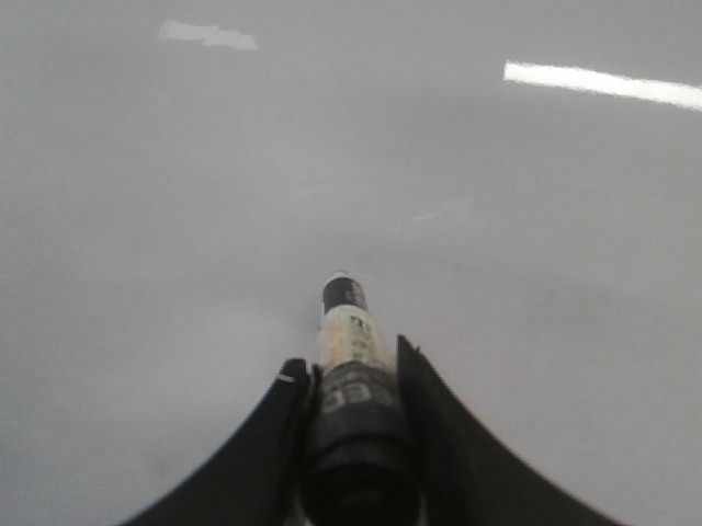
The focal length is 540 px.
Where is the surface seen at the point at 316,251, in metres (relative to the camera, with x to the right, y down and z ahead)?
(-0.014, 0.000, 0.248)

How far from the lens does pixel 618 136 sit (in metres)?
0.21

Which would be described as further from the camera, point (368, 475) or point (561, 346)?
point (561, 346)

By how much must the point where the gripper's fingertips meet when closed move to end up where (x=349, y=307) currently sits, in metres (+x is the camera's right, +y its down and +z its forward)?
(-0.003, -0.016, 0.031)

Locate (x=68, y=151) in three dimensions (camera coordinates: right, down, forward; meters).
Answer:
(-0.142, -0.050, 0.278)

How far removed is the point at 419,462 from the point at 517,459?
0.52 inches

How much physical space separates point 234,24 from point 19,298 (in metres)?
0.20

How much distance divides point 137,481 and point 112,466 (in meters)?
0.02

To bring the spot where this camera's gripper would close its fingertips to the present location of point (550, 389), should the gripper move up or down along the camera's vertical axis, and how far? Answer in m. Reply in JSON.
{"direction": "down", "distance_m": 0.027}

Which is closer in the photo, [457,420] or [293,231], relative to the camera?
[457,420]

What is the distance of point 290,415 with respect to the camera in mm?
87

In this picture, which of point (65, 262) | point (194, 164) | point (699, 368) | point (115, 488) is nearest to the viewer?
point (699, 368)

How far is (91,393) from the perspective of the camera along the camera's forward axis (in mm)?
314

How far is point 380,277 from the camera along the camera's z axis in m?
0.24

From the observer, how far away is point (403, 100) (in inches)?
8.75

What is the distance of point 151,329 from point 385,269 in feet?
0.44

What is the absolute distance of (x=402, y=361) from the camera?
109mm

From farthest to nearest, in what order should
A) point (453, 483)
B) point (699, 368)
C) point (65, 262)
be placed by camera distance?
point (65, 262)
point (699, 368)
point (453, 483)

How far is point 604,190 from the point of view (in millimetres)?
210

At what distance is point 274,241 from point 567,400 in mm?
146

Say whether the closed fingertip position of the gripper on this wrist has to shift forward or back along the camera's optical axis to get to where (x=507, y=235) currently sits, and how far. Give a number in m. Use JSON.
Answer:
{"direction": "forward", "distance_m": 0.105}

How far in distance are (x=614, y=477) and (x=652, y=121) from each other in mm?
147

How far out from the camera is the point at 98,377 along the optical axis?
12.16 inches

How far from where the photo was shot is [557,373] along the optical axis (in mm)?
228

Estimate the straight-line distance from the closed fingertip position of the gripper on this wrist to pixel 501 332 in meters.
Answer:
0.13

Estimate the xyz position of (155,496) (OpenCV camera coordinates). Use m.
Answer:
(-0.113, 0.145, 0.320)

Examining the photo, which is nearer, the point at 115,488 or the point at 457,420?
the point at 457,420
